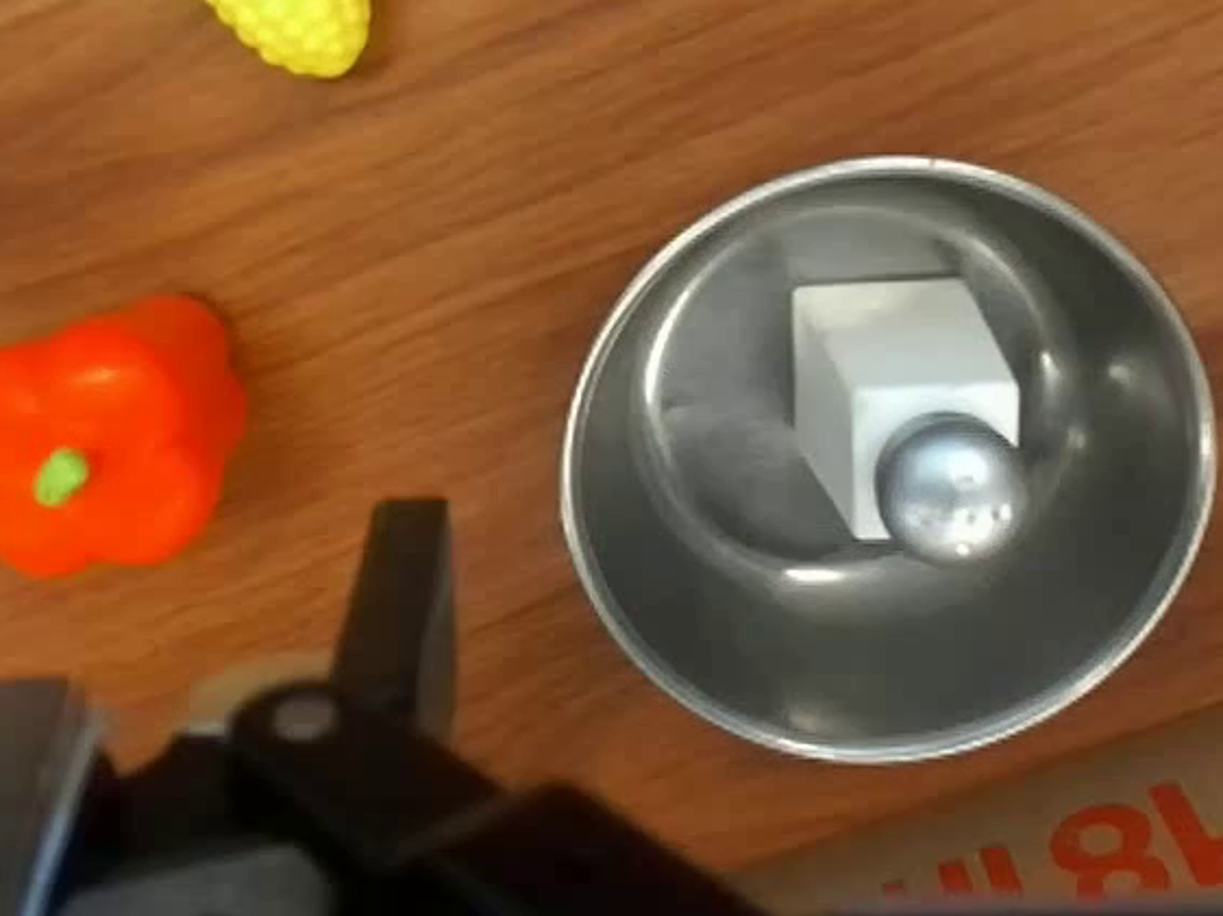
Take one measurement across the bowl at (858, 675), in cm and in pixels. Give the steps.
Real size ≈ 12.6 cm
Opposite edges: (562, 460), (1215, 460)
Apparent size = 1215 - 562 = 653 px
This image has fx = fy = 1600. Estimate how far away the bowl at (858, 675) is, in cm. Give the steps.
Distance from the camera = focal length × real size / apparent size = 1600 × 12.6 / 653 = 30.9 cm
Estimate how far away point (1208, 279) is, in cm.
34.5
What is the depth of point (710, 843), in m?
0.392
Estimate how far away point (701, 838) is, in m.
0.391
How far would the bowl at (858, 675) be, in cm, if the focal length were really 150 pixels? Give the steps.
Distance from the camera = focal length × real size / apparent size = 150 × 12.6 / 653 = 2.9 cm
